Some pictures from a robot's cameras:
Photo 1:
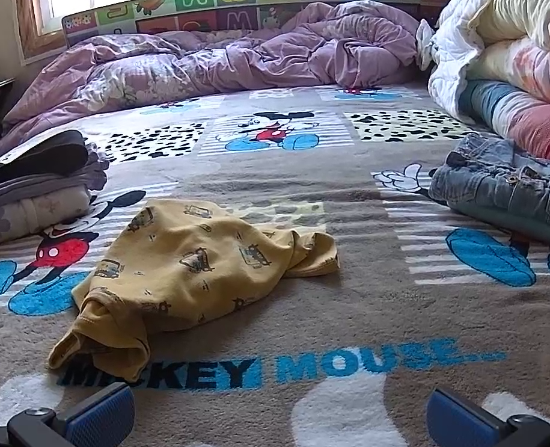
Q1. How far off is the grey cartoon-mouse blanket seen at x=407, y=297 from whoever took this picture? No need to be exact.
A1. The z-distance from the camera to the grey cartoon-mouse blanket seen at x=407, y=297 is 407 millimetres.

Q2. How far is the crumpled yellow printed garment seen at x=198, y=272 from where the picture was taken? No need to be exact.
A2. The image puts the crumpled yellow printed garment seen at x=198, y=272 at a depth of 396 millimetres.

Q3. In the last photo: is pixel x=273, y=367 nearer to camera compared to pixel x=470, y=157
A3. yep

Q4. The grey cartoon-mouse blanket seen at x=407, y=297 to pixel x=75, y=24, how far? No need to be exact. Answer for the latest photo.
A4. The actual distance between the grey cartoon-mouse blanket seen at x=407, y=297 and pixel x=75, y=24 is close to 1943 millimetres.

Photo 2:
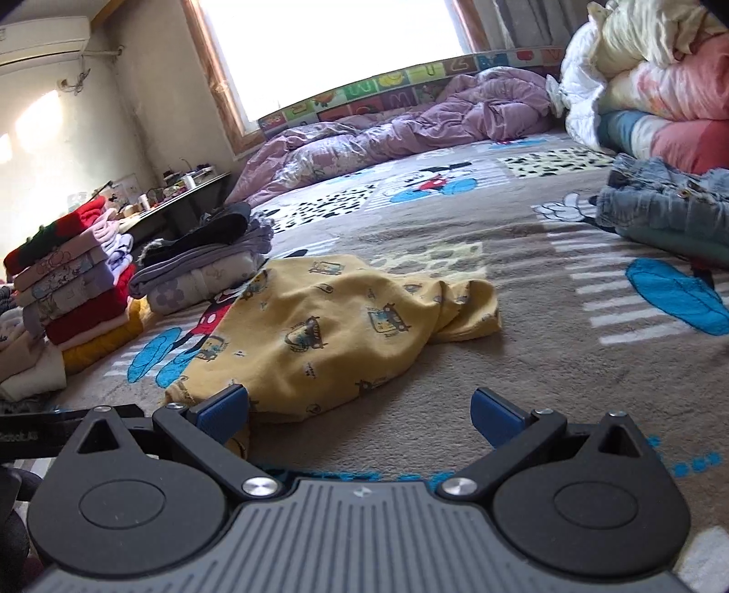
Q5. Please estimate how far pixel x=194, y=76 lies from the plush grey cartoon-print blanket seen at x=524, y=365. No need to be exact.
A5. The vector from pixel x=194, y=76 to the plush grey cartoon-print blanket seen at x=524, y=365 has a length of 2334 millimetres.

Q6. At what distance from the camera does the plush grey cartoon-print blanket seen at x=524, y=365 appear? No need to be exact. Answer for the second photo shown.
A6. In camera coordinates, the plush grey cartoon-print blanket seen at x=524, y=365 has a depth of 211 millimetres.

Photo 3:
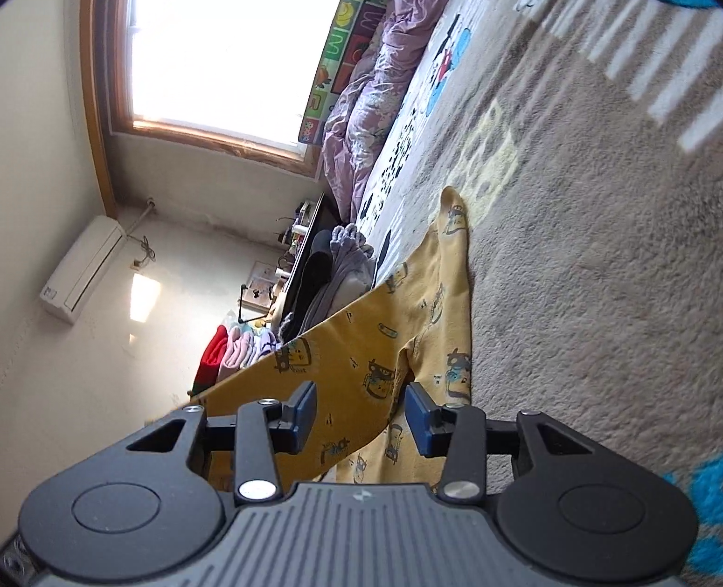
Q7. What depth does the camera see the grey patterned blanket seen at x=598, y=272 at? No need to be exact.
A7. The depth at the grey patterned blanket seen at x=598, y=272 is 105 millimetres.

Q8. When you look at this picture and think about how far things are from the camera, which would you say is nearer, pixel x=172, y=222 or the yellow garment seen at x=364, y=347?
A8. Of pixel x=172, y=222 and the yellow garment seen at x=364, y=347, the camera is closer to the yellow garment seen at x=364, y=347.

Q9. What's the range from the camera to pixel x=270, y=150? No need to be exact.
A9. In this image, the depth of pixel x=270, y=150 is roughly 1962 millimetres.

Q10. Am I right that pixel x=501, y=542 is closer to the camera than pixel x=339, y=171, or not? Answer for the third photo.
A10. yep

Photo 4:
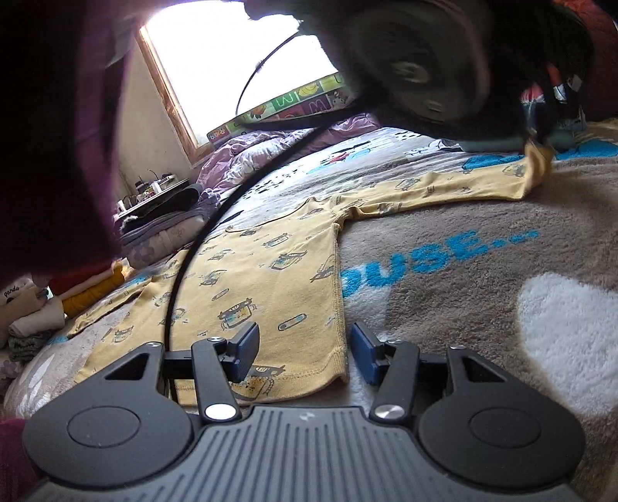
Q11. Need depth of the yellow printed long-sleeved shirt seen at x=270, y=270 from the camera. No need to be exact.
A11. As far as I can tell, the yellow printed long-sleeved shirt seen at x=270, y=270 is 258 millimetres from the camera.

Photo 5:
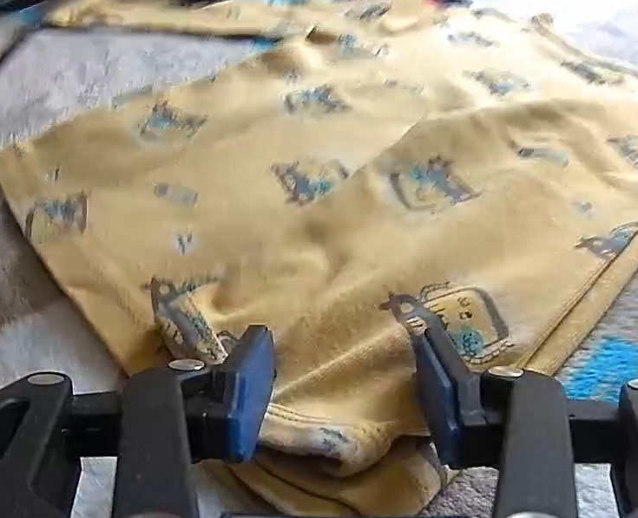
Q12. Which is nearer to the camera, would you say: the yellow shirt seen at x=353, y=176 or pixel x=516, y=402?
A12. Of the two, the yellow shirt seen at x=353, y=176 and pixel x=516, y=402, the one nearest the camera is pixel x=516, y=402.

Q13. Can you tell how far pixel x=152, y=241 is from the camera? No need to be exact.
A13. Pixel x=152, y=241 has a depth from the camera of 221 millimetres.

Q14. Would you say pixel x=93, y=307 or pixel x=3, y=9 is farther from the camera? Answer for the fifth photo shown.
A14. For pixel x=93, y=307 versus pixel x=3, y=9, the deeper object is pixel x=3, y=9.

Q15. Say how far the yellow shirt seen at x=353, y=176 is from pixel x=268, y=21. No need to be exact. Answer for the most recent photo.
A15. Straight-line distance, the yellow shirt seen at x=353, y=176 to pixel x=268, y=21: 218 millimetres.

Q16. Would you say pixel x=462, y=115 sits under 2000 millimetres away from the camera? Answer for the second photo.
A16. yep

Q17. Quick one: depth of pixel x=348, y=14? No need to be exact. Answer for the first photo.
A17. Pixel x=348, y=14 is at a depth of 1600 millimetres.

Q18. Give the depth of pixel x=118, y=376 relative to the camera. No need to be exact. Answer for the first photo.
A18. The range from the camera to pixel x=118, y=376 is 340 millimetres.

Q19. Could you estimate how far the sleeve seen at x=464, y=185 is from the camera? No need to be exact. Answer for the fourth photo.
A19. The distance from the camera to the sleeve seen at x=464, y=185 is 249 millimetres.

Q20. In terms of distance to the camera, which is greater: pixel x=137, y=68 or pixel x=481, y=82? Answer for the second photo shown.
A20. Comparing pixel x=137, y=68 with pixel x=481, y=82, the object at greater depth is pixel x=137, y=68.

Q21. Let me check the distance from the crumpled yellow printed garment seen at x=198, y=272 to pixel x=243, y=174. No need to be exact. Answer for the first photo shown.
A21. Going straight from the crumpled yellow printed garment seen at x=198, y=272 to pixel x=243, y=174 covers 353 millimetres.

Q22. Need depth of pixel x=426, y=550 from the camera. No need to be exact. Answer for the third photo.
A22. As far as I can tell, pixel x=426, y=550 is 42 millimetres from the camera.

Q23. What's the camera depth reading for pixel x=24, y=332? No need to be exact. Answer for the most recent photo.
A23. The camera is separated from pixel x=24, y=332 by 195 millimetres.

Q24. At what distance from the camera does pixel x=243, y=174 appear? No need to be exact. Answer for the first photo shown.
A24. Relative to the camera, pixel x=243, y=174 sits at a depth of 726 millimetres.

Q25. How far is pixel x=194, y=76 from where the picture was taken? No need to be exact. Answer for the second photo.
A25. Relative to the camera, pixel x=194, y=76 sits at a depth of 1583 millimetres.

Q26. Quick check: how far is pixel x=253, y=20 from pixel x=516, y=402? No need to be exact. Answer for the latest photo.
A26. A straight line from pixel x=253, y=20 to pixel x=516, y=402 would be 384 millimetres long.

